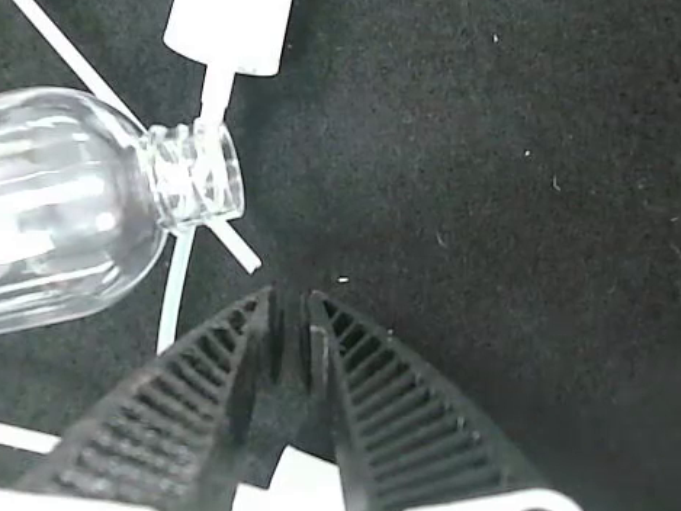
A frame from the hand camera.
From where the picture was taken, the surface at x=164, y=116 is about 15.3 cm away.
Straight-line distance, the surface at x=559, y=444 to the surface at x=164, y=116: 11.9 cm.
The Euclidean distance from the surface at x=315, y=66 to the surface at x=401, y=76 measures 2.1 cm.
